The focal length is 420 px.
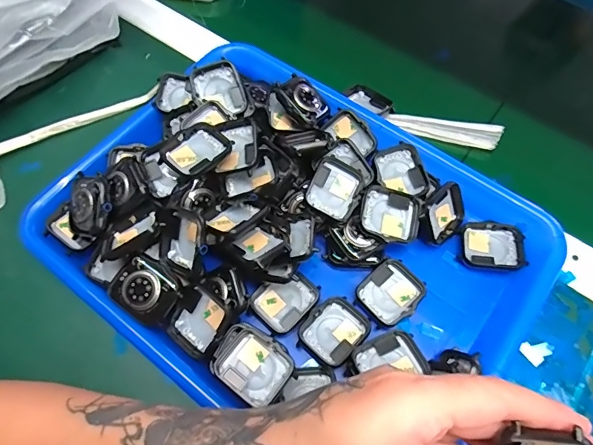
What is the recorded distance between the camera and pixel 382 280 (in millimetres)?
308

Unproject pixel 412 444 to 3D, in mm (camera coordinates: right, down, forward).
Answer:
(44, 84, 160)

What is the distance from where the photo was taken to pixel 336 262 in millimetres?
312

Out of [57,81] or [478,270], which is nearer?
[478,270]

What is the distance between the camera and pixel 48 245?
29.8cm

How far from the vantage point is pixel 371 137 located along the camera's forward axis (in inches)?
13.51

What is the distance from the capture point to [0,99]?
0.37m

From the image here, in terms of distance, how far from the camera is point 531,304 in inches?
11.03

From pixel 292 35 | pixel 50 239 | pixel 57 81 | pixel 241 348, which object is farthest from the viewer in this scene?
pixel 292 35

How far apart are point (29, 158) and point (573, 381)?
1.504 ft

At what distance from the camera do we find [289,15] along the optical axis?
2.22m

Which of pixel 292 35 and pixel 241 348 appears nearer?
pixel 241 348

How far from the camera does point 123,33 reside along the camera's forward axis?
0.41 meters

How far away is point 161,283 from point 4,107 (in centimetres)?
24.5

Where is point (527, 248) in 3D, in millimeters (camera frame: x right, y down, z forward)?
(170, 19, 310)

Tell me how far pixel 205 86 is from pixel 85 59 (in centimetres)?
16.1

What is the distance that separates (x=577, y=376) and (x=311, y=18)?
7.702ft

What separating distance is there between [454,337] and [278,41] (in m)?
2.28

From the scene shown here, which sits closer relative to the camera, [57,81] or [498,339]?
[498,339]

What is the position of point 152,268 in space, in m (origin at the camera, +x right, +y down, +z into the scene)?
(-0.094, 0.030, 0.275)

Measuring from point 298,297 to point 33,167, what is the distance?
258 millimetres

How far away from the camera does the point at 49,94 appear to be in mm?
395

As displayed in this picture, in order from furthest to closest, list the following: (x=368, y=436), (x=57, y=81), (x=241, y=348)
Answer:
(x=57, y=81)
(x=241, y=348)
(x=368, y=436)
